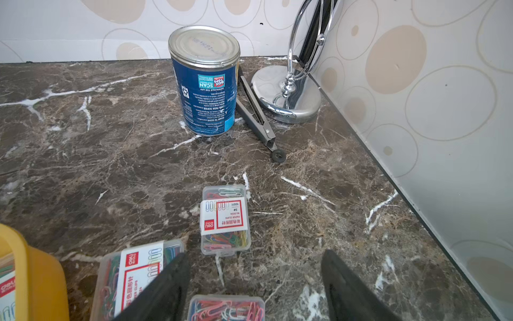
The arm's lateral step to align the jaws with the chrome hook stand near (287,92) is 0.058 m right.
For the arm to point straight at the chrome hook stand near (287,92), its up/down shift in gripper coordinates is 0.041 m up.
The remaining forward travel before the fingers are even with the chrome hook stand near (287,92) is 0.299 m.
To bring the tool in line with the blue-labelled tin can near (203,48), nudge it left.
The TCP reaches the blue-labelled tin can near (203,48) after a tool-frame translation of 0.063 m left, 0.103 m up and 0.181 m forward.
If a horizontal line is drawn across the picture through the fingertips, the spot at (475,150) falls above it.
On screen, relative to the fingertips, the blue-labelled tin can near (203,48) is higher.
